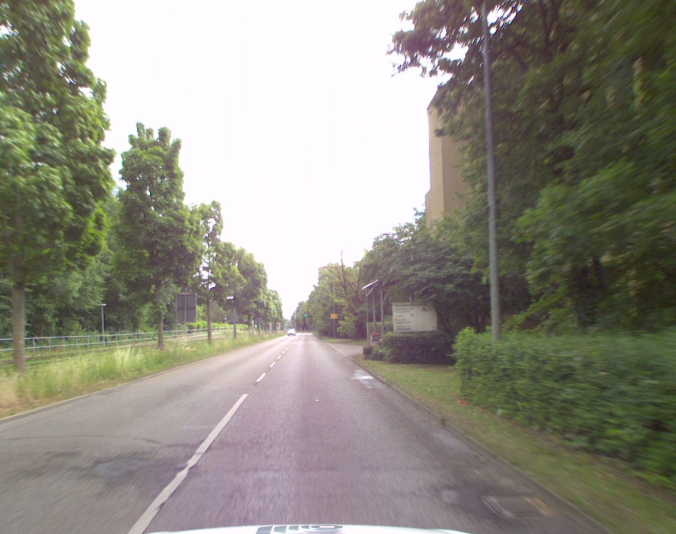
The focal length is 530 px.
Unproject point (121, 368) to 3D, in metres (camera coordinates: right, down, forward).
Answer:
(-6.93, 3.18, 16.16)

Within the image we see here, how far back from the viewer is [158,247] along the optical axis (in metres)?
23.7

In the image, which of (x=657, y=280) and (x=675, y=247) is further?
(x=657, y=280)

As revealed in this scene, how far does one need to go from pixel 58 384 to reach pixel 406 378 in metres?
8.80

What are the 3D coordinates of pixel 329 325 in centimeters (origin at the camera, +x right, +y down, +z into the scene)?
(-147, 786, 7080)

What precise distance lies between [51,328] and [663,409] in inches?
1830

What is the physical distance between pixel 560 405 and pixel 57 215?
1040 cm

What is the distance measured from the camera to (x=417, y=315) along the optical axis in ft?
74.6

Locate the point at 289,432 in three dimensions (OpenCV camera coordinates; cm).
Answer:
(-75, 246, 774)

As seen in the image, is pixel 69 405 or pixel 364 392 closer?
pixel 69 405

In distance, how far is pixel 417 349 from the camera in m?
20.3

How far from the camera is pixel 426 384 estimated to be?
12989 mm

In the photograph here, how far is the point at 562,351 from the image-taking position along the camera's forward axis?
669cm

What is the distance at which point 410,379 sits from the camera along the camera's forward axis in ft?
45.7

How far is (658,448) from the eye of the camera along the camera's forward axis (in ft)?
15.4

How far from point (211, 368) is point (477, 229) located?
13.4 meters

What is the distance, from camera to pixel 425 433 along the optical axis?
756cm

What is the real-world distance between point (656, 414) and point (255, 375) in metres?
13.8

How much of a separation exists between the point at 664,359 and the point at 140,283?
22.8 m

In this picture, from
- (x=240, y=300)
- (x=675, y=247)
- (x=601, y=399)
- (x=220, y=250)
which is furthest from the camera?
(x=240, y=300)

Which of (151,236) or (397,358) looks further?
(151,236)

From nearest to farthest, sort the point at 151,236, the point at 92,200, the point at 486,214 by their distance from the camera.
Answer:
1. the point at 486,214
2. the point at 92,200
3. the point at 151,236

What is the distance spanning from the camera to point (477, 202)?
1049 centimetres
